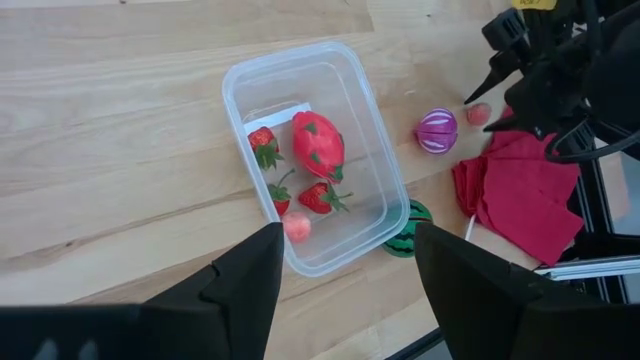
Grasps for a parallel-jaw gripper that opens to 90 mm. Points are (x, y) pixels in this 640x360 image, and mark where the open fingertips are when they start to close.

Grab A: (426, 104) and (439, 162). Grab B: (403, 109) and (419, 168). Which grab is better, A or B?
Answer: A

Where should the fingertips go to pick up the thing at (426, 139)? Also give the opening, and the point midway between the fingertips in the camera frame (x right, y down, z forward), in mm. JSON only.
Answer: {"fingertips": [[427, 104], [431, 164]], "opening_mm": 71, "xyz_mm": [128, -59, 388]}

